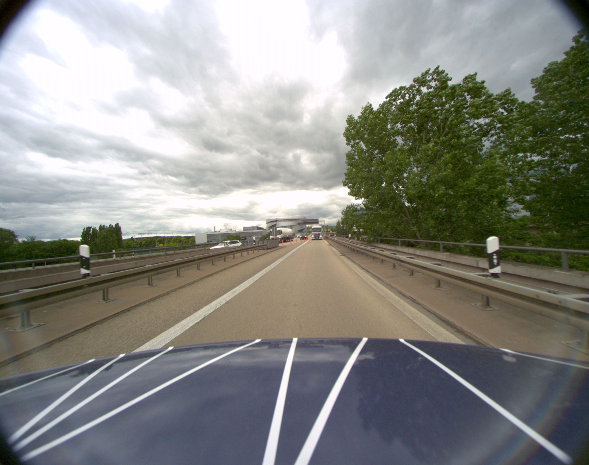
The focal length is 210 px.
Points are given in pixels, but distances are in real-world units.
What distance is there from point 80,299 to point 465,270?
8404 millimetres

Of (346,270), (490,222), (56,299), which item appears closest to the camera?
(56,299)

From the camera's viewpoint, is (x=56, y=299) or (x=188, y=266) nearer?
(x=56, y=299)

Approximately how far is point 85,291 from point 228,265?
688cm

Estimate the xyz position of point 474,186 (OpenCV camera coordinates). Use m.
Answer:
(7.50, -2.01, 8.67)

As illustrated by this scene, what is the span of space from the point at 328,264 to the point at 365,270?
2466 millimetres

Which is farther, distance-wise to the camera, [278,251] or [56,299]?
[278,251]

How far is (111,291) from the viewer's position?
14.7 feet

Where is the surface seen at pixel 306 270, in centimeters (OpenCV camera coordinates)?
(50, 158, 918)

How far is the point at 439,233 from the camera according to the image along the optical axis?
10.3 meters

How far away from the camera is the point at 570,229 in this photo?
16694 millimetres

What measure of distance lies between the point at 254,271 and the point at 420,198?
939 cm

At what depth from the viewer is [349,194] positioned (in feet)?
50.3

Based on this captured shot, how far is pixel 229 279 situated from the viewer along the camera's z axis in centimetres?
776

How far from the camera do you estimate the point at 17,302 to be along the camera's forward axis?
3278 mm

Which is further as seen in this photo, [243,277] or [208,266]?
[208,266]

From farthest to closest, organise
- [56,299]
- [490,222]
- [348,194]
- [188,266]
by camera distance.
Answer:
1. [348,194]
2. [490,222]
3. [188,266]
4. [56,299]

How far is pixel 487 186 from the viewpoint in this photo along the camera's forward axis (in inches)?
346

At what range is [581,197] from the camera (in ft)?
44.9

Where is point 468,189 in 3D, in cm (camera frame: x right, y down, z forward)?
(738, -192, 885)

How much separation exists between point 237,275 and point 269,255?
7.83 meters

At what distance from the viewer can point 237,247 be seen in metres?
20.4

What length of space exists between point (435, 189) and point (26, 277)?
1867 centimetres
